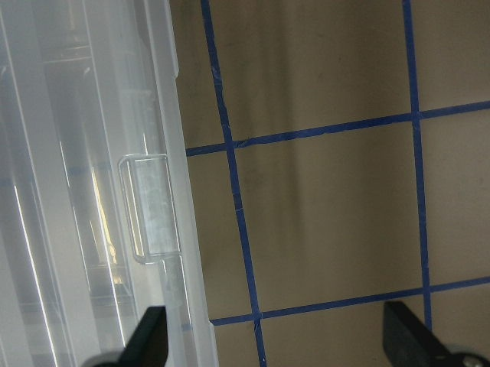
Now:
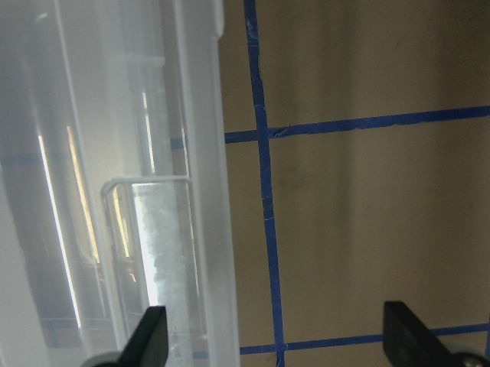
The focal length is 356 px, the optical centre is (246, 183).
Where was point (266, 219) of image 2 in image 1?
[237, 210]
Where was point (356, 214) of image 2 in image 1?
[305, 202]
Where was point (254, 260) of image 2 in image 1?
[230, 243]
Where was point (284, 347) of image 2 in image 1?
[260, 316]
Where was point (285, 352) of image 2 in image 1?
[261, 320]
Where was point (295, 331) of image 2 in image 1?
[268, 301]
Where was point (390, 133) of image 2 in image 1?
[322, 140]
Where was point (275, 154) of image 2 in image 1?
[239, 159]
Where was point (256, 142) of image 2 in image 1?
[225, 152]
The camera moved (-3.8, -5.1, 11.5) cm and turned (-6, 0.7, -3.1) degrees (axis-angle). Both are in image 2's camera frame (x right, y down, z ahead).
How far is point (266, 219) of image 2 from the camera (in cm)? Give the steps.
Same point in image 1: (237, 210)
Lens distortion: small
Without the rotation = (237, 210) rotated by (6, -0.7, 3.1) degrees = (232, 172)
Parallax in y = 172 − 219 = -47 px
Pixels from centre = 172 − 183 = -11 px
Depth = (focal length × move down − pixels from centre × move ahead) ÷ parallax = (356 × (-5.1) − (-11) × 11.5) ÷ (-47) = (-1815.6 − (-126.5)) ÷ (-47) = -1689.1 ÷ (-47) = 35.9 cm
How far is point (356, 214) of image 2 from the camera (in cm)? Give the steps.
Same point in image 1: (305, 202)
Lens distortion: small
Without the rotation = (305, 202) rotated by (6, -0.7, 3.1) degrees = (300, 168)
Parallax in x = 300 − 356 = -56 px
Pixels from centre = 300 − 246 = 54 px
Depth = (focal length × move right − pixels from centre × move ahead) ÷ parallax = (356 × (-3.8) − 54 × 11.5) ÷ (-56) = (-1352.8 − 621) ÷ (-56) = -1973.8 ÷ (-56) = 35.2 cm
